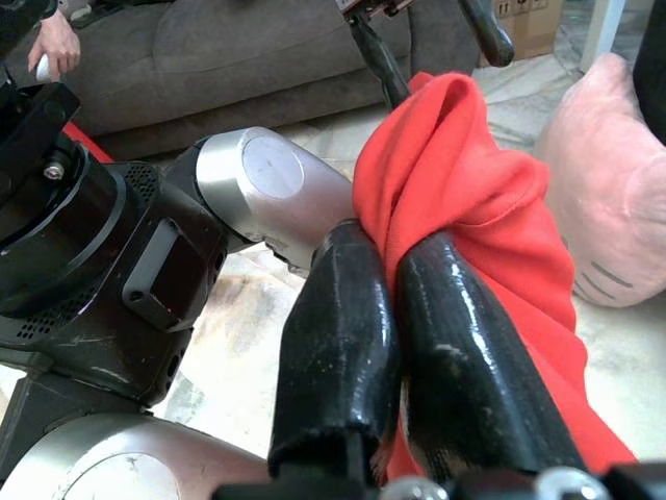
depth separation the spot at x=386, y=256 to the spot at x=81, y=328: 93mm
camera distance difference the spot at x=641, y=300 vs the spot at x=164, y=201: 533mm
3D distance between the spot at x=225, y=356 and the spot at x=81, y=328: 777mm
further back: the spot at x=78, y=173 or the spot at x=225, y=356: the spot at x=225, y=356
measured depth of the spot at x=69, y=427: 168mm
